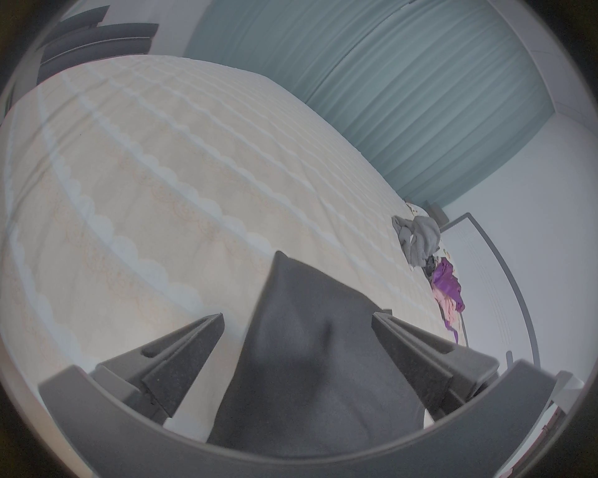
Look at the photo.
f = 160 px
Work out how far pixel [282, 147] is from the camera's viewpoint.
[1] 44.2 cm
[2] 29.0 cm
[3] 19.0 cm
2

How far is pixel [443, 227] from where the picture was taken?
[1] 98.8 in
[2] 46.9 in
2

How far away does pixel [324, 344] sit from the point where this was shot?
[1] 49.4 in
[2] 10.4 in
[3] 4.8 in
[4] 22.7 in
3

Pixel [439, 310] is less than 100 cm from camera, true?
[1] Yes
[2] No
1

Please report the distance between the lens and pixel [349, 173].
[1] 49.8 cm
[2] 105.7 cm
1

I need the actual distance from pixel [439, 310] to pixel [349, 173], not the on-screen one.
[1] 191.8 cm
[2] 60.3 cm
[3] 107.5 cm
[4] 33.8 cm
2

